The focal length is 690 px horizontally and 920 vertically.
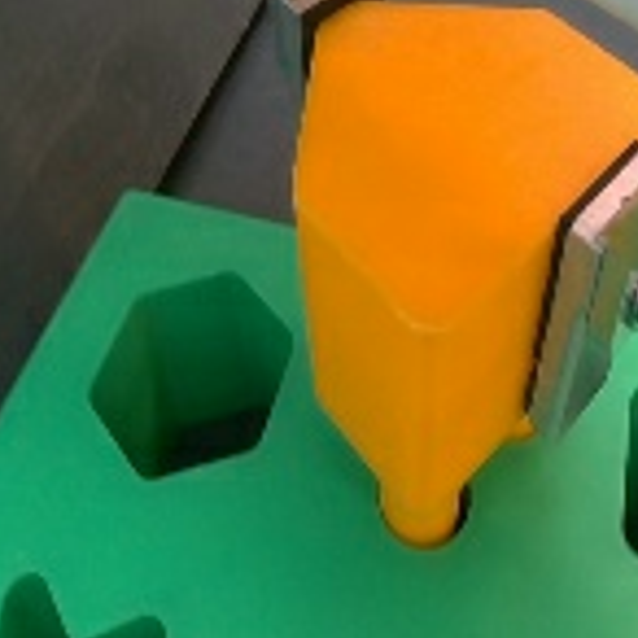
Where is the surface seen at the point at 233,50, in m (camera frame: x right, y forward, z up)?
(-0.040, 0.353, 0.098)

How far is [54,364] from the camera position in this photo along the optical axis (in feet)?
0.62

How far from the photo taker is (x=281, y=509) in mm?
160

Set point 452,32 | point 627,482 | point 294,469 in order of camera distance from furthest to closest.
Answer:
1. point 627,482
2. point 294,469
3. point 452,32

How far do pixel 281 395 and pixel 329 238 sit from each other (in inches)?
2.73

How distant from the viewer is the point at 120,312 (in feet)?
0.65

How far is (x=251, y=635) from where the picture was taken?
0.14 metres

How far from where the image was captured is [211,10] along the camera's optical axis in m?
0.35

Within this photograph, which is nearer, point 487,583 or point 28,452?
point 487,583

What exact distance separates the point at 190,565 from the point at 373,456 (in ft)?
0.16

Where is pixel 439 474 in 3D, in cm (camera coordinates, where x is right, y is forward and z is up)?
(2.2, 12.4, -2.2)

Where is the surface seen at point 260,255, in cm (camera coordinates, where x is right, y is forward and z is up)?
(-1.6, 20.3, 1.3)

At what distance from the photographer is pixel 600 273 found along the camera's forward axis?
10.7cm

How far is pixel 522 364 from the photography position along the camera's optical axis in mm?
125

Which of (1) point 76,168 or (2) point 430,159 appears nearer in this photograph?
(2) point 430,159

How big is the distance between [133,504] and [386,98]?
0.09 metres

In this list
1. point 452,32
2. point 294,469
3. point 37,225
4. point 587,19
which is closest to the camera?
point 452,32

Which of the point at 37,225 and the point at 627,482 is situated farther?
the point at 37,225

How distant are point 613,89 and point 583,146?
15 mm

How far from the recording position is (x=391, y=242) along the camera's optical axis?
110 millimetres

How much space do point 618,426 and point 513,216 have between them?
74 mm

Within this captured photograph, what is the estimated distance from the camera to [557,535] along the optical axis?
149 mm

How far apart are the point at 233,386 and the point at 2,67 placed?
4.60 inches
